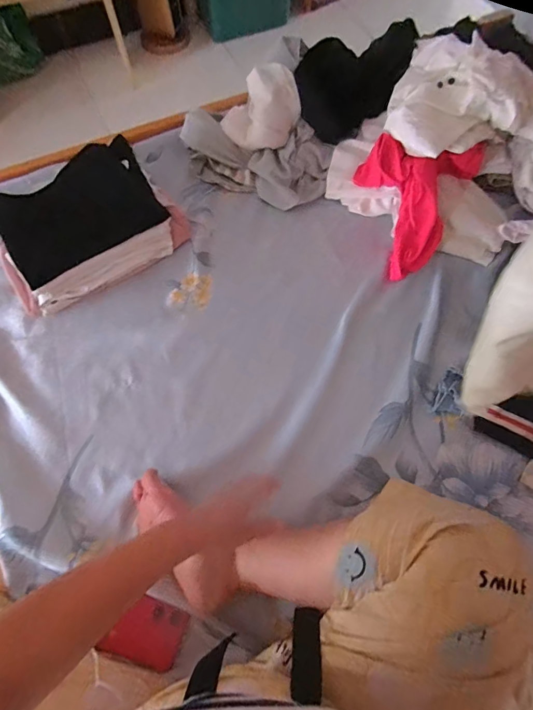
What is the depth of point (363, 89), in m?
0.828
